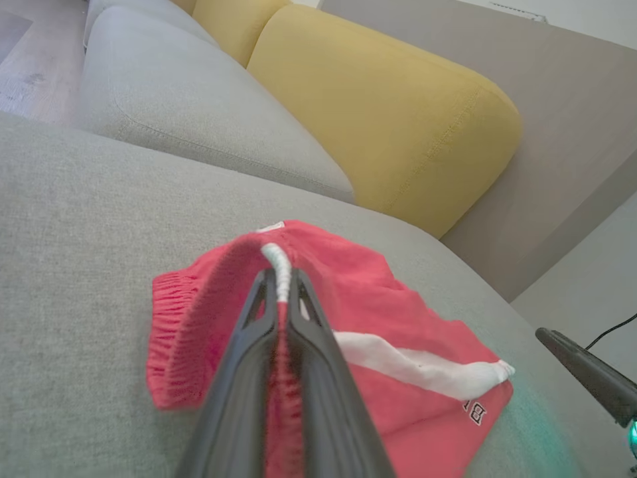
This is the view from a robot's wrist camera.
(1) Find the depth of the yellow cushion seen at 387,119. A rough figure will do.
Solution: ~83 centimeters
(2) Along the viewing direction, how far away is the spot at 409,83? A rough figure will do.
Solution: ~81 centimeters
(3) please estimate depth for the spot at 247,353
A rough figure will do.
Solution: ~7 centimeters
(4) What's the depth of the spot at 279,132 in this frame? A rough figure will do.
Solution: ~71 centimeters
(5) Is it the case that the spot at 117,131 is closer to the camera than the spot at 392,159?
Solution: yes
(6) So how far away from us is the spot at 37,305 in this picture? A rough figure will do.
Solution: ~13 centimeters
